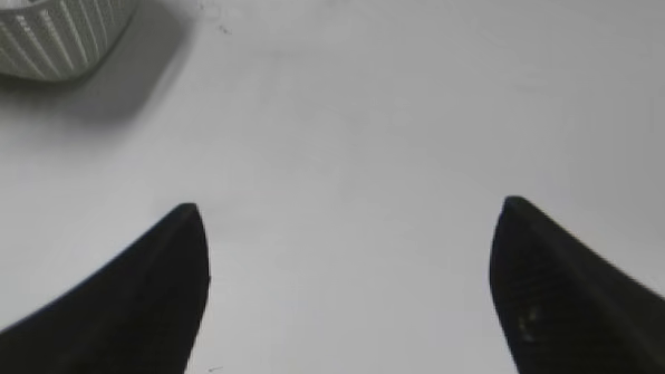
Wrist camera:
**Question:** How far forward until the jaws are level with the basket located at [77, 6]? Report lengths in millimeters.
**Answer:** 245

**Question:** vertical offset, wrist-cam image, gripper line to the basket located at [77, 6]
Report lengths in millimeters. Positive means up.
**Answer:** 3

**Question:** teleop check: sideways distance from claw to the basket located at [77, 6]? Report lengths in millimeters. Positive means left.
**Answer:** 165

